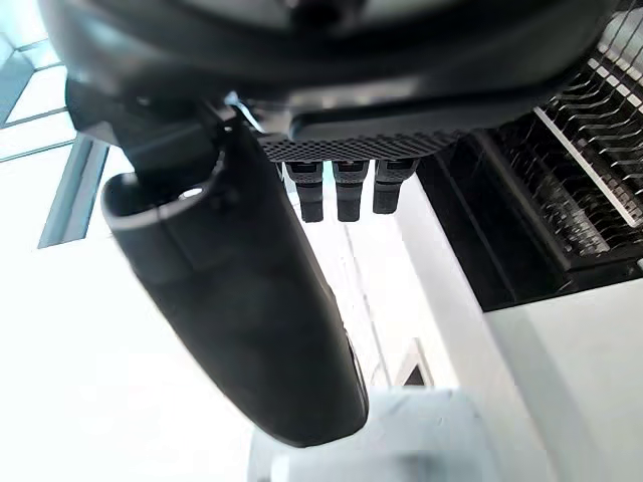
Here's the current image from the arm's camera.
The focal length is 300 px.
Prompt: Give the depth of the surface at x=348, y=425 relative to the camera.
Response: Around 8.6 centimeters.

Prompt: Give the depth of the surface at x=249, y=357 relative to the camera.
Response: Around 6.5 centimeters.

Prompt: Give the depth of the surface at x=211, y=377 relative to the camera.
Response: Around 6.8 centimeters.

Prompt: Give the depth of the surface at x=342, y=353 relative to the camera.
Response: Around 7.8 centimeters.

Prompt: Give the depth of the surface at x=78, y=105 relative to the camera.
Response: Around 4.7 centimeters.

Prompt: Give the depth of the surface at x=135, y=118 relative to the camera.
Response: Around 4.8 centimeters.

